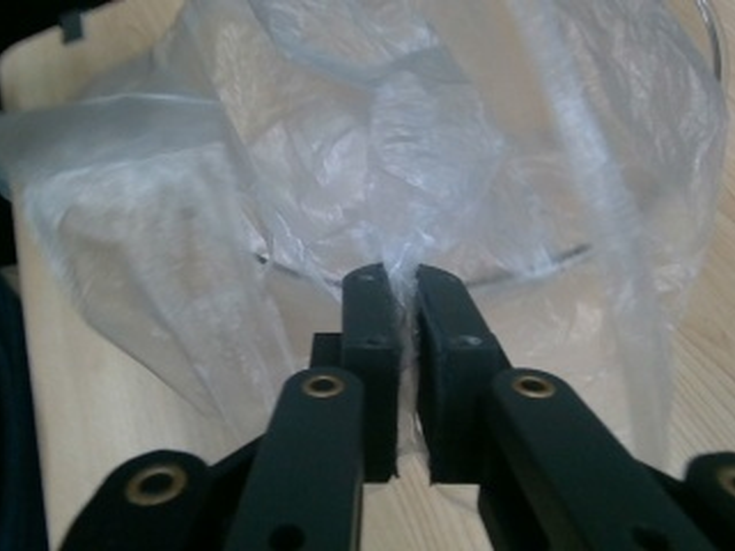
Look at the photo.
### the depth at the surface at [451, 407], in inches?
About 3.1 inches from the camera.

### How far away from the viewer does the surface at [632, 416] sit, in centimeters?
It's roughly 23.4 centimeters from the lens.

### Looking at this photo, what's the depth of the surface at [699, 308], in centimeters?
25.8 centimeters or so.

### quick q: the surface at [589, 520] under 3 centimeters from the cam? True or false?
false

